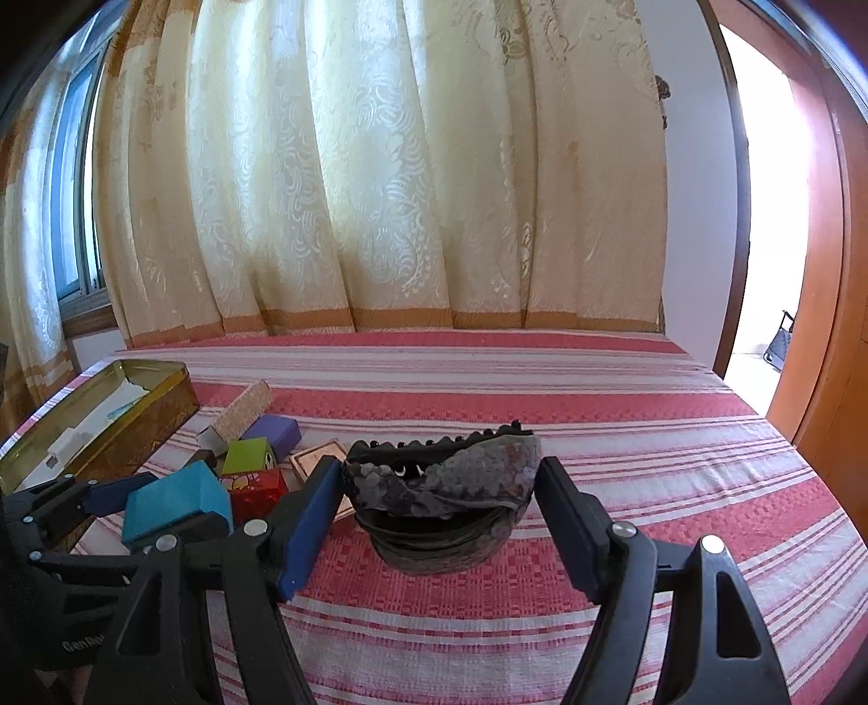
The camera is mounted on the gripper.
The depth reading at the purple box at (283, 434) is 9.7 inches.
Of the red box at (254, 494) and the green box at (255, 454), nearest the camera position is the red box.
